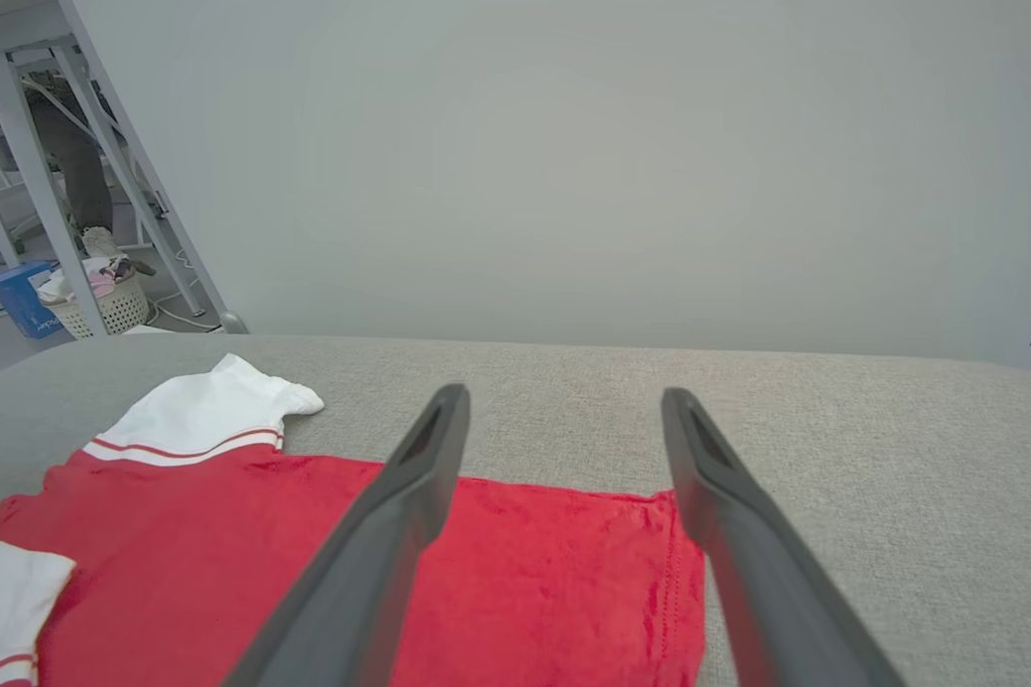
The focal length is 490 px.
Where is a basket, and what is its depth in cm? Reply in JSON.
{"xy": [124, 306], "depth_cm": 136.5}
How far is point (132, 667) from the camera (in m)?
0.225
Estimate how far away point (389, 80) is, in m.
0.537
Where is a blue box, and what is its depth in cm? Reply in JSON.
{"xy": [20, 298], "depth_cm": 145.0}
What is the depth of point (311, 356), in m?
0.457
